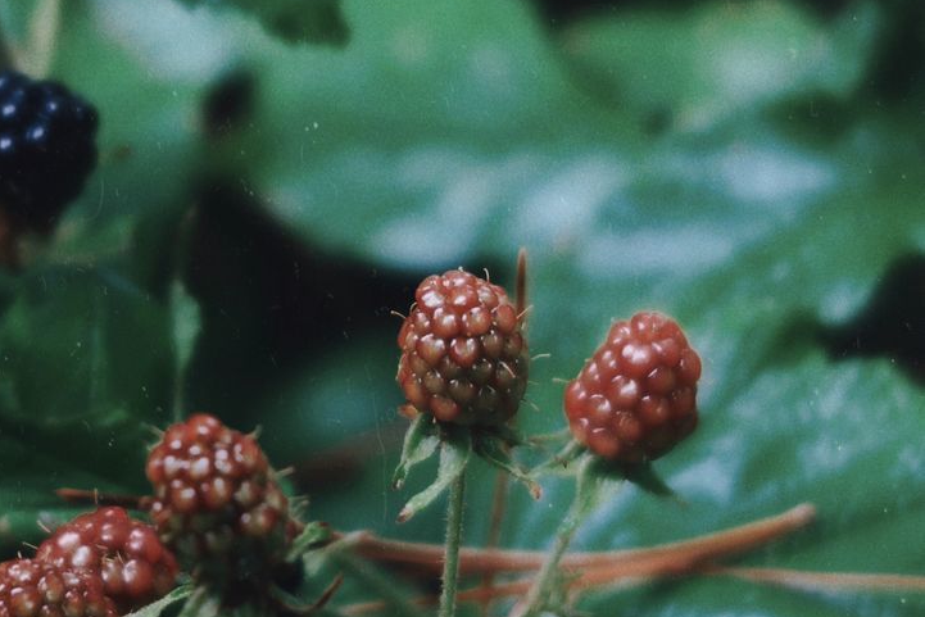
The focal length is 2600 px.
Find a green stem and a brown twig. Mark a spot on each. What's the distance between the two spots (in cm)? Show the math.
Green stem: pixel (447, 604), depth ≈ 25.8 cm
Brown twig: pixel (593, 561), depth ≈ 31.3 cm
Difference in the image plane ≈ 1.9 cm
Depth difference = 31.3 - 25.8 = 5.5 cm
Total distance = sqrt(difference in the image plane^2 + depth difference^2) = sqrt(1.9^2 + 5.5^2) = 5.8 cm
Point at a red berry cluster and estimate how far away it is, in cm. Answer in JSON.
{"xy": [113, 556], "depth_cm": 25.9}
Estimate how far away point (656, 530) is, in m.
0.316
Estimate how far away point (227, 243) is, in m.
0.365
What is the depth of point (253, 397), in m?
0.338
